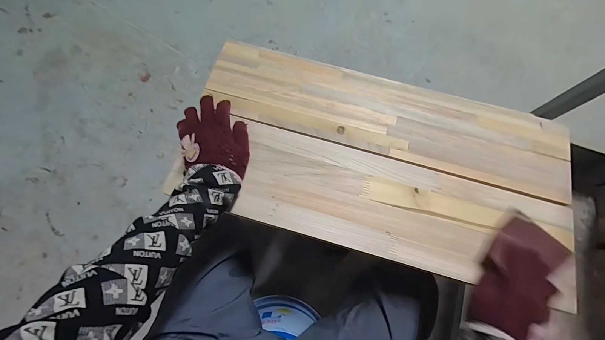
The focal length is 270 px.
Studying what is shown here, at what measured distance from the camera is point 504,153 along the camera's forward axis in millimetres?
450

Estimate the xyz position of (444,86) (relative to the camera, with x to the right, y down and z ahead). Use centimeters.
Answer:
(56.2, -33.2, 105.3)

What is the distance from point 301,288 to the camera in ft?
2.64

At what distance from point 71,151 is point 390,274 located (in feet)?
3.40

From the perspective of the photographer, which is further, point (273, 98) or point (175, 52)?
point (175, 52)

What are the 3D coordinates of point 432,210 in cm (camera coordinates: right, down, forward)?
(20.4, 6.4, 41.8)

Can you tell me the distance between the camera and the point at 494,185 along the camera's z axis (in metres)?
0.44

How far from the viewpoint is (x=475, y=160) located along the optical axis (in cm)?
44.4

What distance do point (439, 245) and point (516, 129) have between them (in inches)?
10.30

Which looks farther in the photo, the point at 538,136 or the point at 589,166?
the point at 589,166

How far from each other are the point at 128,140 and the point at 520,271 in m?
1.10

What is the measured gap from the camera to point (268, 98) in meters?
0.47

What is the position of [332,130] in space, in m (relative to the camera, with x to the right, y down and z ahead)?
(0.051, -0.067, 0.455)

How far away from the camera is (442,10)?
1.10 meters

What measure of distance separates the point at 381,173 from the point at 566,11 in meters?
1.57

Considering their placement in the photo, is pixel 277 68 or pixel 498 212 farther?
pixel 277 68

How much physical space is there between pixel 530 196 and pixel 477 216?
4.29 inches

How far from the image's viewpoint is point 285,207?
41.3cm

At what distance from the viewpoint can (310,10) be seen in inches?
45.44

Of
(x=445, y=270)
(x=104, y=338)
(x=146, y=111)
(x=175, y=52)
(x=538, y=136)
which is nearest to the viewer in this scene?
(x=104, y=338)

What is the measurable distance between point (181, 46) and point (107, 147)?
50.1 centimetres

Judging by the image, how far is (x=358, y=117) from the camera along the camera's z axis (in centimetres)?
46.4

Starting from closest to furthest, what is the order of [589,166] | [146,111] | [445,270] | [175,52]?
1. [445,270]
2. [589,166]
3. [146,111]
4. [175,52]
